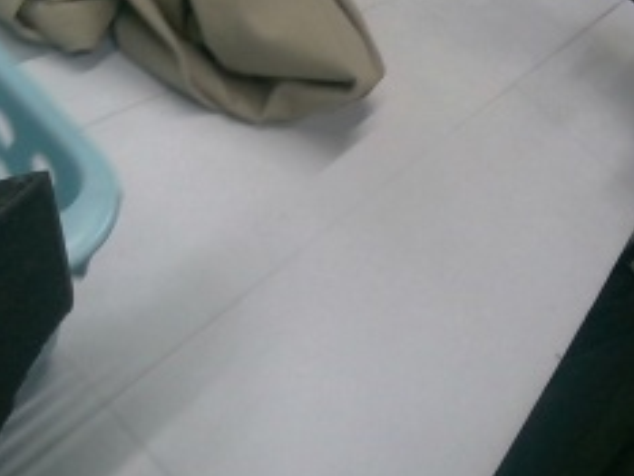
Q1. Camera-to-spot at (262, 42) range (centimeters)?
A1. 24.3

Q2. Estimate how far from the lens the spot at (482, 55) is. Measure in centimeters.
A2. 37.6

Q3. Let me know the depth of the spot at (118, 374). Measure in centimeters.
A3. 18.2

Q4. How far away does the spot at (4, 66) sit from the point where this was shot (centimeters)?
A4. 12.8

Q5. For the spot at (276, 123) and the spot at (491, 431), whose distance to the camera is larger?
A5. spot at (276, 123)

